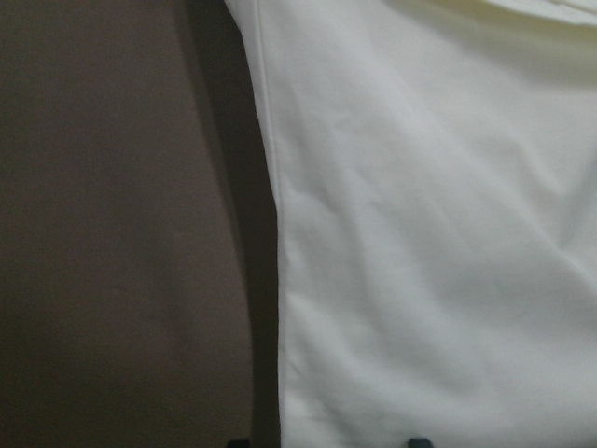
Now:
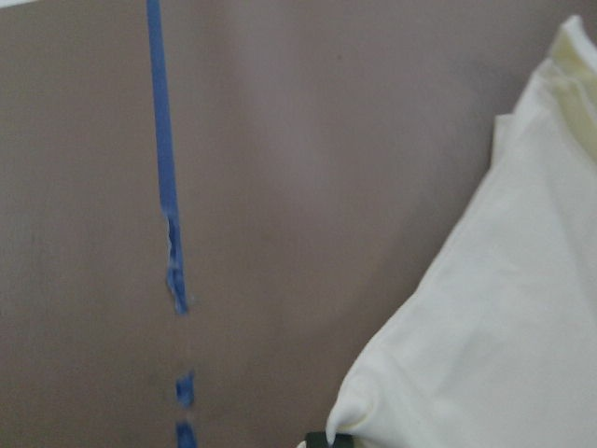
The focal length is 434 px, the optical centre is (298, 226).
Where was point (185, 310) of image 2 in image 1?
out of view
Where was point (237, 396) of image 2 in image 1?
out of view
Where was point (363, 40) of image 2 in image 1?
out of view
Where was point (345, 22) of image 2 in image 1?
out of view
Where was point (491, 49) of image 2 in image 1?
out of view
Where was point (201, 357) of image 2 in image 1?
out of view
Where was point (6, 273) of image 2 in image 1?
out of view
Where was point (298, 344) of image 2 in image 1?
out of view
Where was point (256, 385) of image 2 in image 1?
out of view
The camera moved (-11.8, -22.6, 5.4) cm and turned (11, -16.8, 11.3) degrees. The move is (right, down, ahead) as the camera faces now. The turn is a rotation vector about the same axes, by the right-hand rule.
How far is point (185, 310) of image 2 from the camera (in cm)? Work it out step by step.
Same point in image 1: out of view, so can't triangulate
Estimated depth ≈ 22.9 cm
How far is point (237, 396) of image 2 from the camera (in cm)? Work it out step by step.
Same point in image 1: out of view, so can't triangulate
Estimated depth ≈ 21.0 cm
